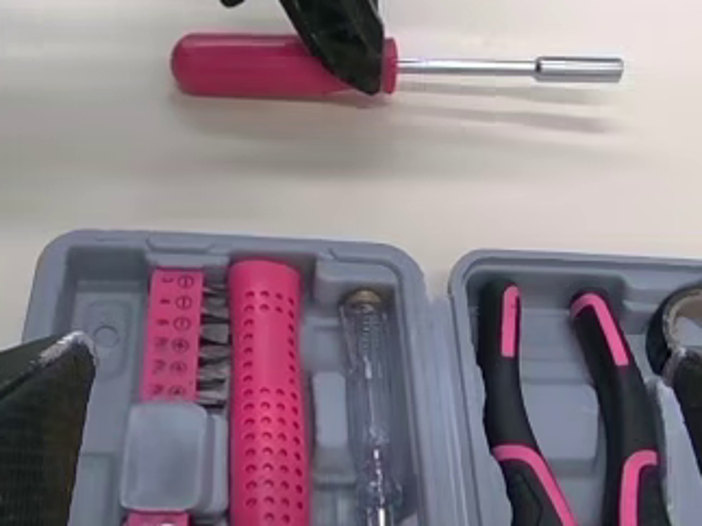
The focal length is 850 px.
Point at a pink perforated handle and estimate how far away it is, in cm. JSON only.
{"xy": [270, 494], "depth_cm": 22.5}
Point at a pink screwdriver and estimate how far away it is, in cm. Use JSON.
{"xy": [214, 61], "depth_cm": 32.4}
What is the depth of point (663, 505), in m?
0.24
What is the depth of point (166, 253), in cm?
26.8
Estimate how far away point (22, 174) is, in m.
0.30
